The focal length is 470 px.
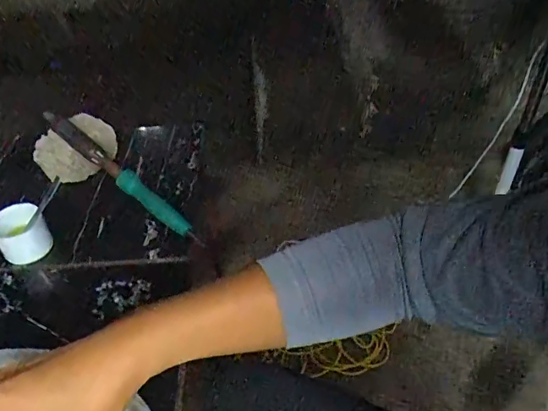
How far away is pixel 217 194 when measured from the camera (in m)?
0.712

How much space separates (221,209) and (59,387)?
0.448 m

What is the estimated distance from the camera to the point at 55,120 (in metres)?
0.697

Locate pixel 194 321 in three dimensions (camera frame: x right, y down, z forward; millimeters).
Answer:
(-57, 83, 339)

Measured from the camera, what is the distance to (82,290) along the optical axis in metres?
0.593

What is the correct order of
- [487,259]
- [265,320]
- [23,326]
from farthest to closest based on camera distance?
1. [23,326]
2. [265,320]
3. [487,259]

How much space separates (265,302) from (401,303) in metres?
0.106

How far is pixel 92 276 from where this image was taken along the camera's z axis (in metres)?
0.603

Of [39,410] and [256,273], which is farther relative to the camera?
[256,273]

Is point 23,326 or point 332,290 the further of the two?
point 23,326

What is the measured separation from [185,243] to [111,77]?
287 mm

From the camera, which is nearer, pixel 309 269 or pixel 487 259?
pixel 487 259

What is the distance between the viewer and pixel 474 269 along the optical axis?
340mm

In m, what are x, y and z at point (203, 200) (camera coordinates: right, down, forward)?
(-0.107, -0.008, 0.718)

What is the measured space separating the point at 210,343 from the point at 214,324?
1.6 centimetres

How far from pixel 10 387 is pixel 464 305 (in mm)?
311

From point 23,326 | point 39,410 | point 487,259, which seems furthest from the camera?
point 23,326

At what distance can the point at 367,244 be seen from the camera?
360 millimetres

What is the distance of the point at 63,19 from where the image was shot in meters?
0.686

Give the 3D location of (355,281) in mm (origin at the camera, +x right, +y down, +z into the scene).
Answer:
(63, 58, 366)

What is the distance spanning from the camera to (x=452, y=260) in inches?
13.44

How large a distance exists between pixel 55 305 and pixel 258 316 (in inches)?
13.10

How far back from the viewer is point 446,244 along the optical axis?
339 millimetres
